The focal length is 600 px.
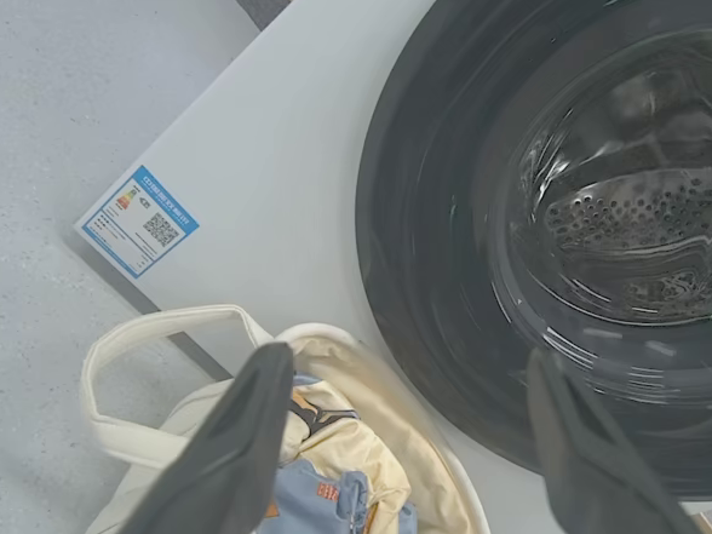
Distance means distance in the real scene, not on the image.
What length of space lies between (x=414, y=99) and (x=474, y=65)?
1.76 inches

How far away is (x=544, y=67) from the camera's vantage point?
1.300 ft

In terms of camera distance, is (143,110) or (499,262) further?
(143,110)

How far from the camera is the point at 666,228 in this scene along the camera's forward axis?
0.460 m

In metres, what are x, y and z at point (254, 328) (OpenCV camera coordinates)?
(-0.081, 0.051, 0.492)

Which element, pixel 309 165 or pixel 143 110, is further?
pixel 143 110

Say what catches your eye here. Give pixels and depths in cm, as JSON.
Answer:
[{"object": "perforated steel drum", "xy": [659, 227], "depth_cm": 46.0}]

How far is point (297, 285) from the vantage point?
55.6cm

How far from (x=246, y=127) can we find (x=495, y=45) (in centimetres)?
20.9

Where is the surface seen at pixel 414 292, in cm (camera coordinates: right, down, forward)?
(4.7, 2.1, 48.5)

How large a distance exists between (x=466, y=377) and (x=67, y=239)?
41.8cm

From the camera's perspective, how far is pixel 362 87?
0.441m

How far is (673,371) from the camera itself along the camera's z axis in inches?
19.95

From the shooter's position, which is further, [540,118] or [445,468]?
[445,468]

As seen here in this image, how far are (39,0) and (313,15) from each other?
513 mm

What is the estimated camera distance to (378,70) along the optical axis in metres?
0.432

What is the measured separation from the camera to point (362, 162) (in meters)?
0.443

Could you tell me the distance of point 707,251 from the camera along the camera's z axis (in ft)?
1.498
